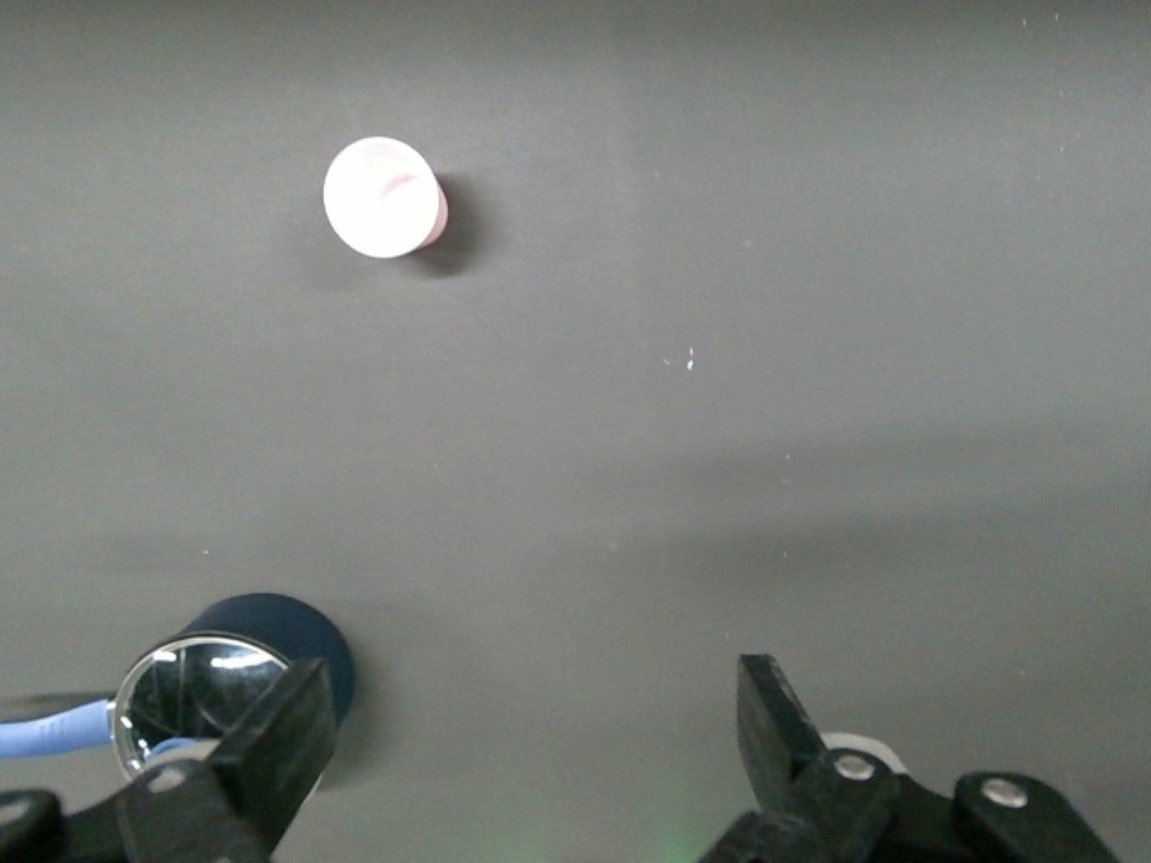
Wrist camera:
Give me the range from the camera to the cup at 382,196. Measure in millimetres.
Looks like 481 millimetres.

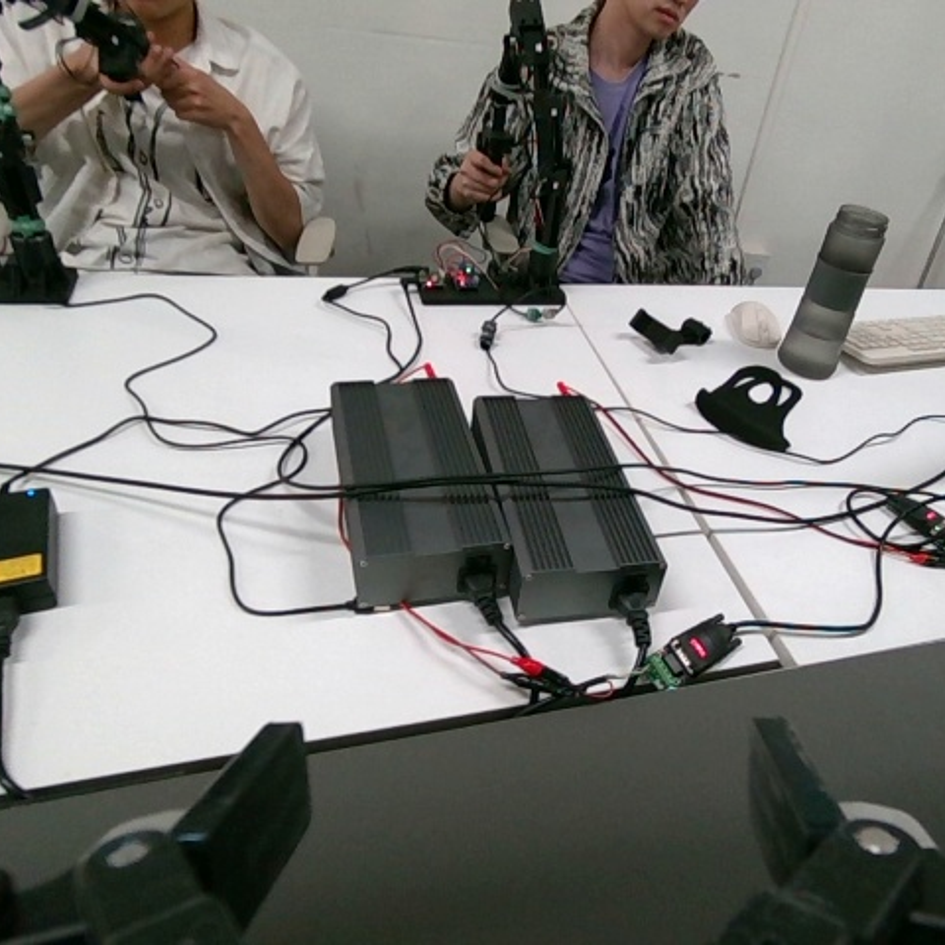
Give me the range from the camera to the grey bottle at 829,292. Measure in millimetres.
Looks like 956 millimetres.

